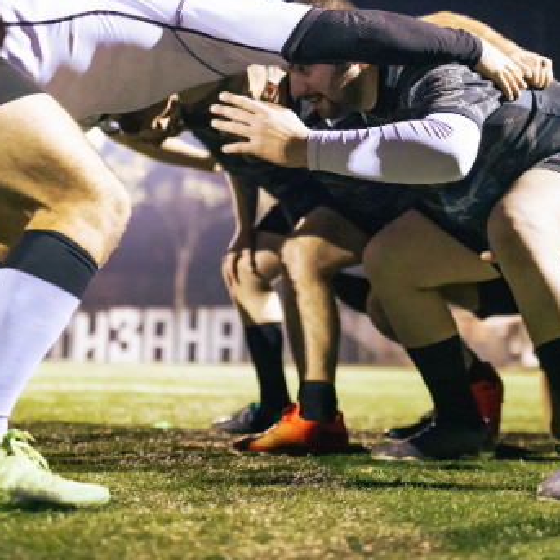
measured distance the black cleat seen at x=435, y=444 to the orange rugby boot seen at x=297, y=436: 31 centimeters
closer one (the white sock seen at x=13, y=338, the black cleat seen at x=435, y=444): the white sock
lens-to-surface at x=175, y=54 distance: 187 centimeters
